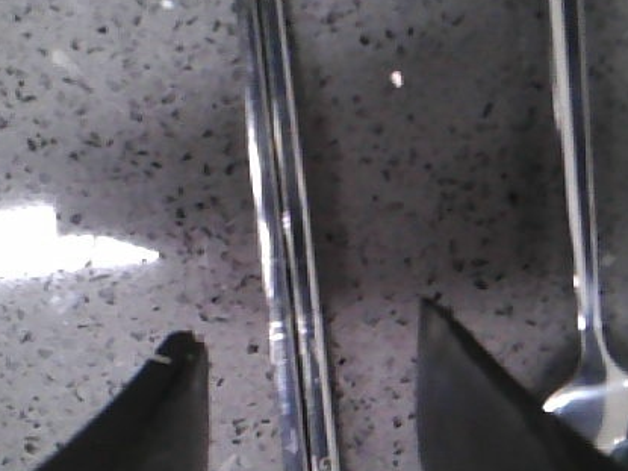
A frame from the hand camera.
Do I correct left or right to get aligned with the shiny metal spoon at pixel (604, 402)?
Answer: right
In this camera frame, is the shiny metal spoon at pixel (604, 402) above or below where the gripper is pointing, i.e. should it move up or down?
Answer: down
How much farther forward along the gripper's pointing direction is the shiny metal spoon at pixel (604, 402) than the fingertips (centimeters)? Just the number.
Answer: 4.5
